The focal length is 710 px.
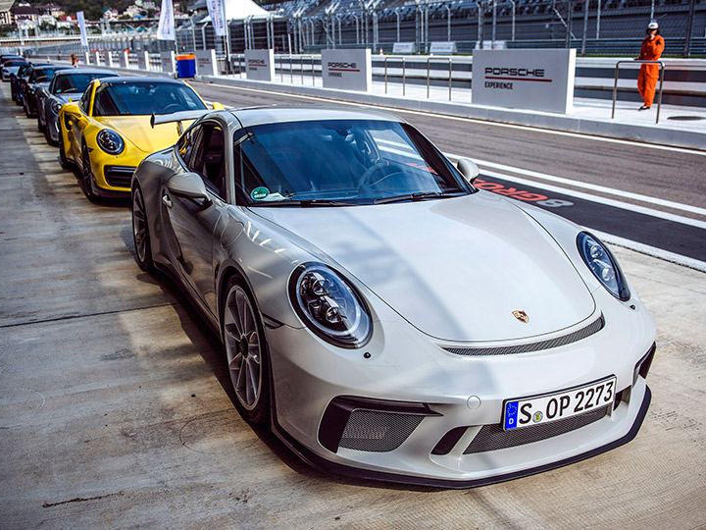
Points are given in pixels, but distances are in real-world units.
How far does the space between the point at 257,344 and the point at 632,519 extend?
166 cm

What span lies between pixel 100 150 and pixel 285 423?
5.77 meters

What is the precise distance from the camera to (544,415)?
265cm

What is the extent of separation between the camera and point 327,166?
3927 mm

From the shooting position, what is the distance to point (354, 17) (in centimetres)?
4009

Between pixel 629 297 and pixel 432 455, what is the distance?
51.0 inches

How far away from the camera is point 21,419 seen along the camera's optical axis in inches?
137

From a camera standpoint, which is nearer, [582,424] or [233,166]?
[582,424]

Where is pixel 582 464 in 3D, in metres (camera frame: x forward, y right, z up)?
(3.02, 0.98, -0.85)

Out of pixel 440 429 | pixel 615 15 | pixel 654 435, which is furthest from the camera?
pixel 615 15

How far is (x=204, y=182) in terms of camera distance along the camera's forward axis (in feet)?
14.0

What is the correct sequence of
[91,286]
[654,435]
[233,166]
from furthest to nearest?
1. [91,286]
2. [233,166]
3. [654,435]

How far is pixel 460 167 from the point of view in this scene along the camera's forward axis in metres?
4.48

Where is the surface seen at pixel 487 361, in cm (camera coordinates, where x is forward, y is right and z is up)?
(266, 50, -36)

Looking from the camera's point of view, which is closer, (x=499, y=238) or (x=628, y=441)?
(x=628, y=441)

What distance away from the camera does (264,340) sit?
118 inches

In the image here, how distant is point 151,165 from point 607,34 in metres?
26.7

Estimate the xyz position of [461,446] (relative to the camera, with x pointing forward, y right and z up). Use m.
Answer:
(2.62, 0.40, -0.67)

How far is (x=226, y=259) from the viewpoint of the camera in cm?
344

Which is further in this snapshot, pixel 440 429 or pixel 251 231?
pixel 251 231

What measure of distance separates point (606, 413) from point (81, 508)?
211 cm

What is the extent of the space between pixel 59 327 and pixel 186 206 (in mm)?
1279

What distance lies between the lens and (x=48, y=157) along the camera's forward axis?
484 inches
